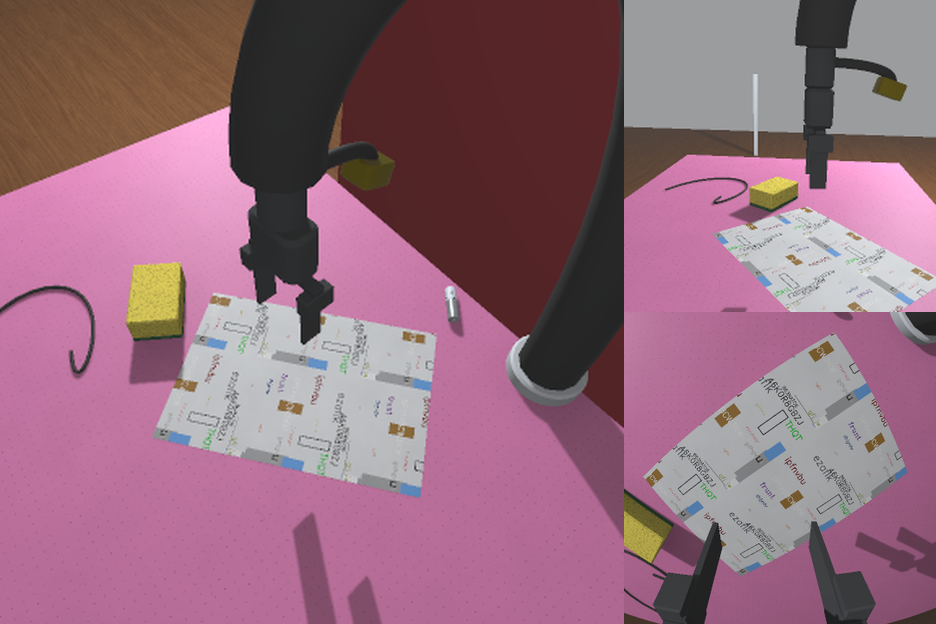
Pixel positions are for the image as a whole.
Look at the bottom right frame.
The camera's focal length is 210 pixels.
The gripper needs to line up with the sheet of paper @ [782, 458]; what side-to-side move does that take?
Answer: For the sheet of paper @ [782, 458]: 1.9 cm right.
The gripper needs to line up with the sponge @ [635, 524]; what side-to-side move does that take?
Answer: For the sponge @ [635, 524]: 16.7 cm left.
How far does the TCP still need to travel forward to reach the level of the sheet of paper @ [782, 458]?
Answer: Roughly 11.4 cm ahead of the tips.
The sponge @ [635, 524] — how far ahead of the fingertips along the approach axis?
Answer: 7.1 cm or so.
